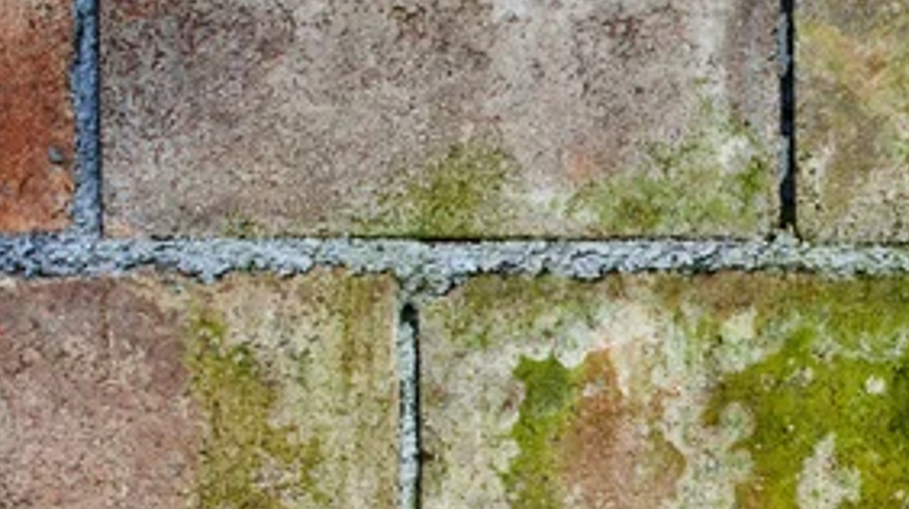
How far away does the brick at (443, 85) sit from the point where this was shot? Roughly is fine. Roughly 25 in from the viewpoint.
